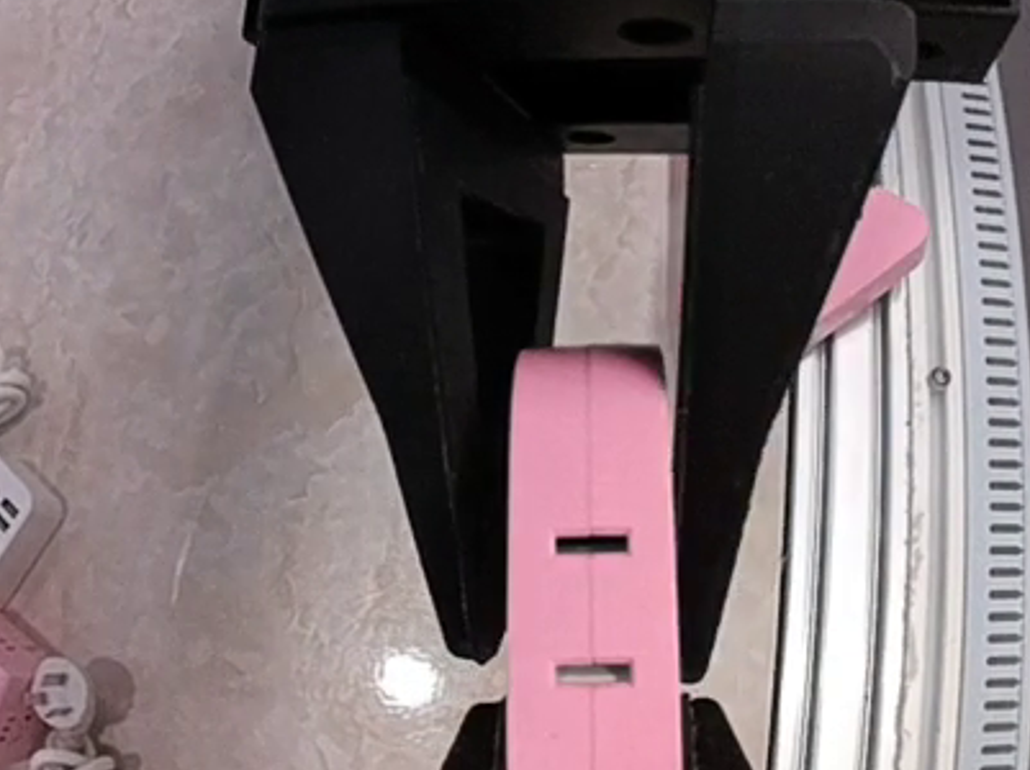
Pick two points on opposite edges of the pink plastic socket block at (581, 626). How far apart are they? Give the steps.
True size ≈ 1.5 cm
Opposite edges: (509, 626), (676, 626)
Size in pixels = 676 - 509 = 167 px
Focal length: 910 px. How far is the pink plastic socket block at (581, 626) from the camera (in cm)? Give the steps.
Distance from the camera = focal length · true size / size in pixels = 910 · 1.5 / 167 = 8.2 cm
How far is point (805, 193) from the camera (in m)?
0.084
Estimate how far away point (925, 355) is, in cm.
43.7
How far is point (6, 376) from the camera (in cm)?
42.4
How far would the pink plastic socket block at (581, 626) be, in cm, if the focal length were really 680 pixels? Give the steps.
Distance from the camera = focal length · true size / size in pixels = 680 · 1.5 / 167 = 6.1 cm
